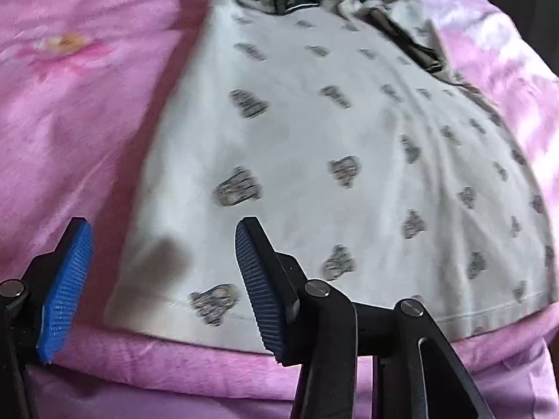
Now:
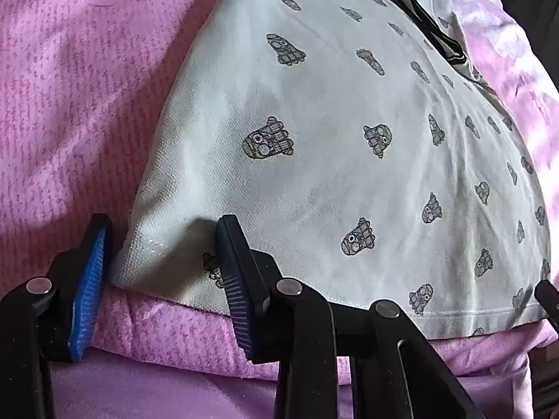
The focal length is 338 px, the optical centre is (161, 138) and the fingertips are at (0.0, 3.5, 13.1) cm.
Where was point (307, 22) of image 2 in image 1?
[271, 71]
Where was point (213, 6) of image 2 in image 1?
[179, 73]
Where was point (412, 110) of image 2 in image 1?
[381, 135]
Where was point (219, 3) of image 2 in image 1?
[184, 69]
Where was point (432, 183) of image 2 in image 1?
[409, 200]
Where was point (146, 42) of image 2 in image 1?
[122, 115]
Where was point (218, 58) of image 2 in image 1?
[185, 121]
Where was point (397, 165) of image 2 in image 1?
[369, 191]
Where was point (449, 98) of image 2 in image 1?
[423, 113]
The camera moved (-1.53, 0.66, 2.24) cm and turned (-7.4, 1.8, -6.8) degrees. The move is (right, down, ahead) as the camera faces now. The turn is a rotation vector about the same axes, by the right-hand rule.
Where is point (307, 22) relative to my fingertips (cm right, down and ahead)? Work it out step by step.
In image 1: (271, 71)
Lens distortion: too large to triangulate
Depth by eye ~ 17.3 cm
Right of the camera ~ 8.4 cm
Down from the camera ~ -6.7 cm
Offset = (right, down, depth) - fingertips = (8.4, -6.7, 17.3) - (0.0, 3.5, 13.1) = (8.4, -10.2, 4.2) cm
Between the fingers? no
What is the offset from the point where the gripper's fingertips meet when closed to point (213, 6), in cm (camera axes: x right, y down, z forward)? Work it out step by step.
In image 1: (179, 73)
Lens distortion: small
Without the rotation = (179, 73) rotated by (7.4, -1.8, 6.8) degrees = (179, 29)
Disparity in x = 179 - 213 = -34 px
Pixels from centre = 179 - 161 = 18 px
Depth = (focal length * move right - pixels from centre * move ahead) / disparity = (338 * (-1.53) - 18 * 2.24) / (-34) = (-517.14 - 40.32) / (-34) = -557.46 / (-34) = 16.4 cm
Right of the camera ~ 2.7 cm
Down from the camera ~ -6.8 cm
Offset = (right, down, depth) - fingertips = (2.7, -6.8, 16.4) - (0.0, 3.5, 13.1) = (2.7, -10.3, 3.3) cm
Between the fingers? no
